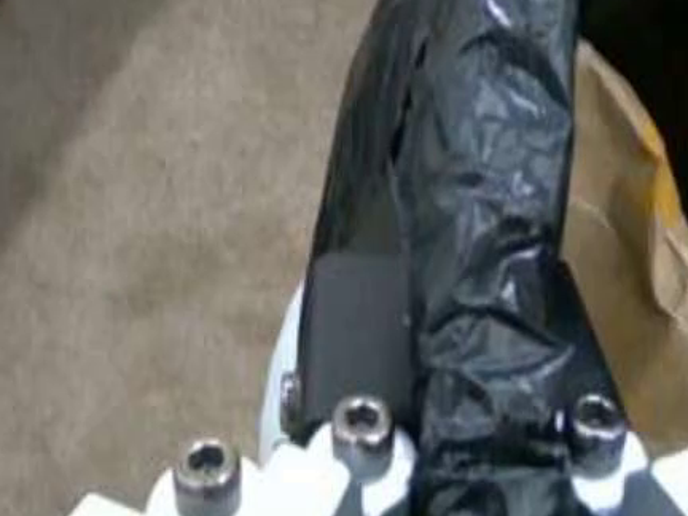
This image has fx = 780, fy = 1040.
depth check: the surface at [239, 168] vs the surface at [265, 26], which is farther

surface at [265, 26]

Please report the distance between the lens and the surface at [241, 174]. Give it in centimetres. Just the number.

80.1

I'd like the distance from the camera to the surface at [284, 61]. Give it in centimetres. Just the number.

90.8

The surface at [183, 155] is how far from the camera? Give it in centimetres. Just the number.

79.6

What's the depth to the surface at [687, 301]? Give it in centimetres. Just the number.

19.0

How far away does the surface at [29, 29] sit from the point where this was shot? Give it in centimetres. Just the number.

83.8

